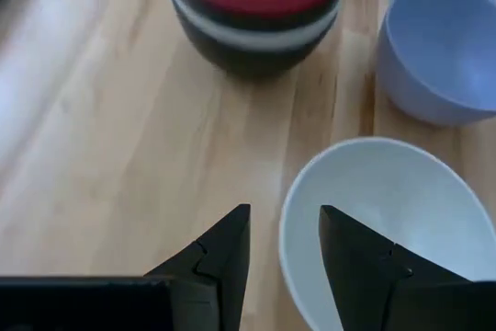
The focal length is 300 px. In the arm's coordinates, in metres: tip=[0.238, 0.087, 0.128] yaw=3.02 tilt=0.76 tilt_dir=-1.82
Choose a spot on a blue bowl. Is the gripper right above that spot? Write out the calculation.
Blue bowl: at (459, 69)
Going straight down, the gripper lands at: (254, 261)
Offset right in the picture ≈ 0.220 m
Offset up in the picture ≈ 0.198 m
Picture right, in the arm's axes = (cos(yaw), sin(yaw)) = (cos(3.02), sin(3.02)) = (-0.993, 0.121)
Picture up, in the arm's axes = (-sin(yaw), cos(yaw)) = (-0.121, -0.993)
Move = offset right × picture right + offset up × picture up = 0.220 × (-0.993, 0.121) + 0.198 × (-0.121, -0.993) = (-0.242, -0.170) m
Target = tip + move = (0.238, 0.087) + (-0.242, -0.170) = (-0.004, -0.083) m
Distance to move = √((-0.242)² + (-0.170)²) = 0.296 m
Lined up (within 0.02 m)? 0.296 ≥ 0.02, so no
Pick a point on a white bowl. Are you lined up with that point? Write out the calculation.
White bowl: at (374, 176)
Going straight down, the gripper lands at: (254, 261)
Offset right in the picture ≈ 0.098 m
Offset up in the picture ≈ 0.065 m
Picture right, in the arm's axes = (cos(yaw), sin(yaw)) = (cos(3.02), sin(3.02)) = (-0.993, 0.121)
Picture up, in the arm's axes = (-sin(yaw), cos(yaw)) = (-0.121, -0.993)
Move = offset right × picture right + offset up × picture up = 0.098 × (-0.993, 0.121) + 0.065 × (-0.121, -0.993) = (-0.105, -0.053) m
Target = tip + move = (0.238, 0.087) + (-0.105, -0.053) = (0.133, 0.034) m
Distance to move = √((-0.105)² + (-0.053)²) = 0.118 m
Lined up (within 0.02 m)? 0.118 ≥ 0.02, so no
